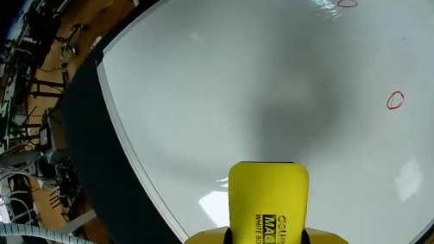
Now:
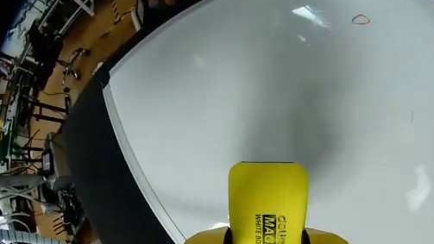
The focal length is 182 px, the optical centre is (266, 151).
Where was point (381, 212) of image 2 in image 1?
[368, 201]
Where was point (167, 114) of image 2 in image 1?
[160, 92]
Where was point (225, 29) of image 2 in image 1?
[221, 7]
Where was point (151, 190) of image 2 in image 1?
[143, 167]
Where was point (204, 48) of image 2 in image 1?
[198, 26]
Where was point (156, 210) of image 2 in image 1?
[148, 190]
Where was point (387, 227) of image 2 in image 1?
[373, 216]
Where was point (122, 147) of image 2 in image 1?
[116, 125]
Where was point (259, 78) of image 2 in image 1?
[252, 57]
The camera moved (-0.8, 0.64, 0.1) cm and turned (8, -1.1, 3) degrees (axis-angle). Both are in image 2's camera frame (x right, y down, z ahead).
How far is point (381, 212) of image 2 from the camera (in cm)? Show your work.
Same point in image 1: (368, 201)
Lens distortion: too large to triangulate
Depth ≈ 18.7 cm
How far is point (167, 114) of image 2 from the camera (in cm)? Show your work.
Same point in image 1: (160, 92)
Lens distortion: too large to triangulate
Depth ≈ 18.5 cm
